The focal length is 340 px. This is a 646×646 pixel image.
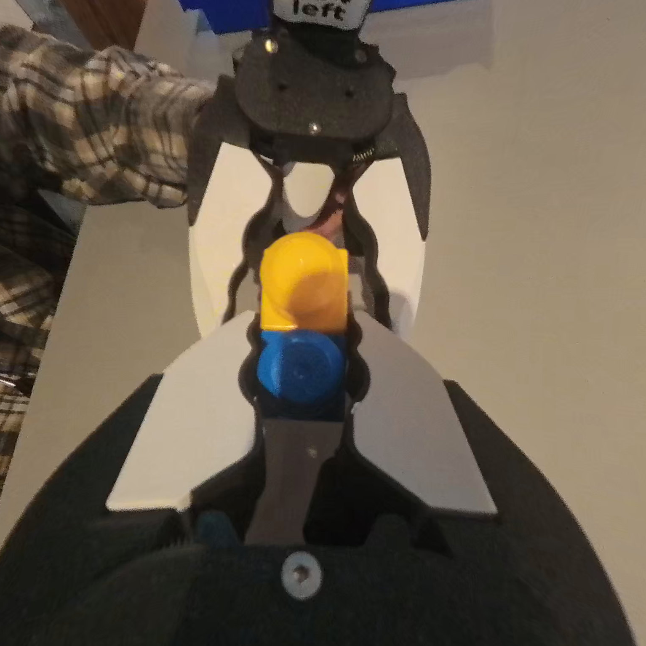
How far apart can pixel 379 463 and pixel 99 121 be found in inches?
12.58

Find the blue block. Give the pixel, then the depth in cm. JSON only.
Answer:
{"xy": [296, 374], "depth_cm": 9.8}

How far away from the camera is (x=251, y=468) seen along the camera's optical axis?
6.8 centimetres

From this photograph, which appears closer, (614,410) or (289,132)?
(289,132)

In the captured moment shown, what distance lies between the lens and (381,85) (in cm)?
16.4

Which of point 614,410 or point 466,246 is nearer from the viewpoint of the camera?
point 614,410

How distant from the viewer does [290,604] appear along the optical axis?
0.145ft

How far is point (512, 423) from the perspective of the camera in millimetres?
223

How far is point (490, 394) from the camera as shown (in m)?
0.230

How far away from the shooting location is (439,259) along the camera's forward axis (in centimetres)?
26.4

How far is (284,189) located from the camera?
0.186m

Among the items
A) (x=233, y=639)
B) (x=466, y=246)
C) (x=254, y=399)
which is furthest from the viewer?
(x=466, y=246)

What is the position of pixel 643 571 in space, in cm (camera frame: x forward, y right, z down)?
(19.1, 17.7, 13.9)

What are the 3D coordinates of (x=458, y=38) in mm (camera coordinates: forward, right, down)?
(326, 121, -254)

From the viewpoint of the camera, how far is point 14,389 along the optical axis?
30.7 cm

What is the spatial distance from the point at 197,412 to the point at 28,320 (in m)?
0.368

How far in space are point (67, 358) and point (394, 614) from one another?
32.7cm

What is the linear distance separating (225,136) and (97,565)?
160mm
